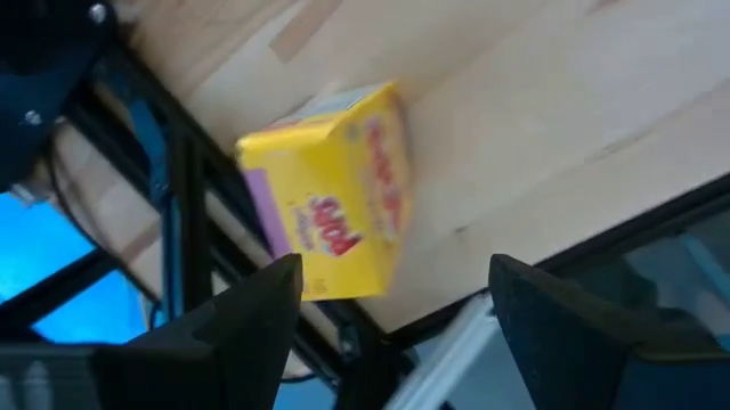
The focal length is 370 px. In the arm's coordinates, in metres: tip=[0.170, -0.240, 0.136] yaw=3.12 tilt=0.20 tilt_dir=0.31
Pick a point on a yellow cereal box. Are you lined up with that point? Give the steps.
Yellow cereal box: pixel (331, 194)
Spot straight below the gripper: (426, 147)
Error right in the picture: about -0.027 m
Error up in the picture: about 0.014 m, after correcting for the viewing angle (in raw pixels, the point is below the landing spot)
Picture right, in the arm's axes = (cos(yaw), sin(yaw)) = (cos(3.12), sin(3.12)) = (-1.000, 0.022)
Picture up, in the arm's axes = (-sin(yaw), cos(yaw)) = (-0.022, -1.000)
Move = error right * picture right + error up * picture up = -0.027 * (-1.000, 0.022) + 0.014 * (-0.022, -1.000) = (0.027, -0.015) m
Target = tip + move = (0.170, -0.240) + (0.027, -0.015) = (0.197, -0.255) m
Length of the move = sqrt(0.027^2 + (-0.015)^2) = 0.031 m
Lined up (within 0.02 m)? 0.031 >= 0.02, so no
